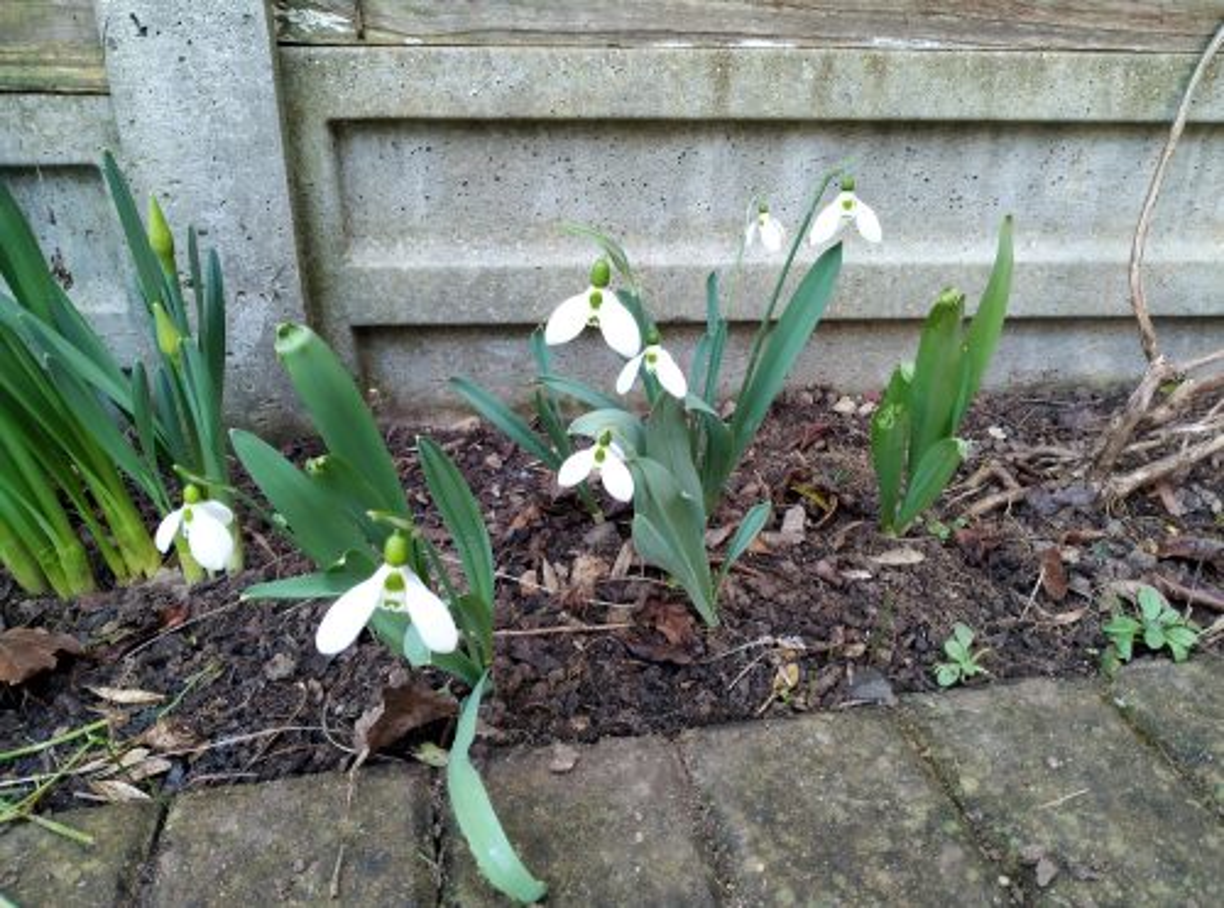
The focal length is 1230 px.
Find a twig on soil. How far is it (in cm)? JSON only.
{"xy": [566, 630], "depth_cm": 52.8}
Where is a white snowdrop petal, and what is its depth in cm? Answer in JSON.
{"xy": [351, 615], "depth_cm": 36.3}
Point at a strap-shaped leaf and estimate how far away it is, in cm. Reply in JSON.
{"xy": [784, 346], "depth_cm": 54.3}
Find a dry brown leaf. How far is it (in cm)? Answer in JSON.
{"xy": [400, 715], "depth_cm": 46.7}
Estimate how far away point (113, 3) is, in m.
0.566
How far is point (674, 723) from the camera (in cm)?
49.0
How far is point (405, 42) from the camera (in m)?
0.616
